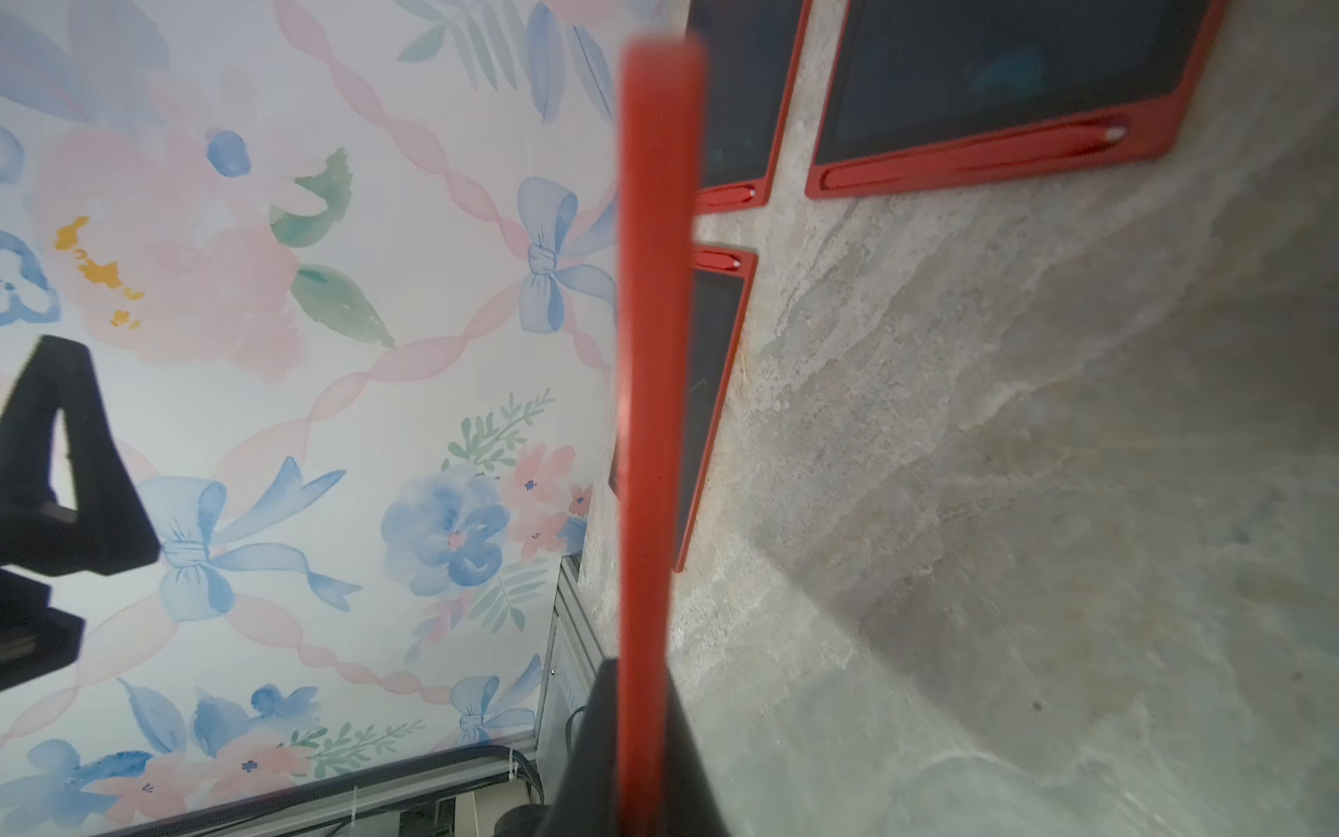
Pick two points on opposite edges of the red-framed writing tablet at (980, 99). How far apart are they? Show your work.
True size: about 13.2 cm
Edges: (827, 99), (1188, 99)
Size in pixels = 1188 - 827 = 361 px
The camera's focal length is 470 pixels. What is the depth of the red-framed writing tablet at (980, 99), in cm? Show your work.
Depth = focal length * true size / size in pixels = 470 * 13.2 / 361 = 17.2 cm
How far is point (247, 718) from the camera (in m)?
0.52
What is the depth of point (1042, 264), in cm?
15.3
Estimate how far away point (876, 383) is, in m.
0.20
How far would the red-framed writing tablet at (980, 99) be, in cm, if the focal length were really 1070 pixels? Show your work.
Depth = focal length * true size / size in pixels = 1070 * 13.2 / 361 = 39.1 cm
